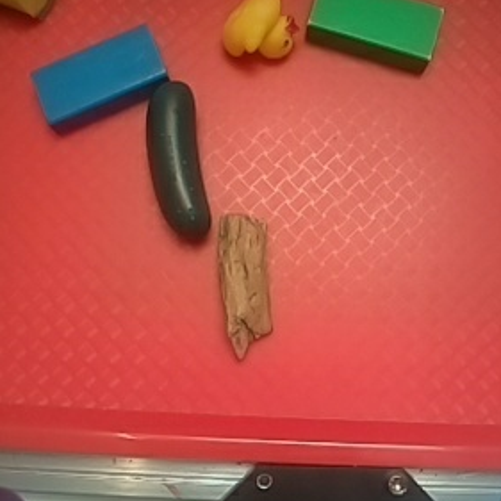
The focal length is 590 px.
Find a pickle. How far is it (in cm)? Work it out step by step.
Location: (177, 159)
Opposite edges: (164, 83), (186, 240)
Size in pixels = sqrt((186 - 164)^2 + (240 - 83)^2) = 159 px
Actual size: about 7.7 cm
Depth = focal length * actual size / size in pixels = 590 * 7.7 / 159 = 28.6 cm
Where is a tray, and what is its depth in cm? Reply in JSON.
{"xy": [478, 419], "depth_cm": 28.8}
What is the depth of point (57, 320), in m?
0.294
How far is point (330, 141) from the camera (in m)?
0.299
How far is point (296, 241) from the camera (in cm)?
29.6
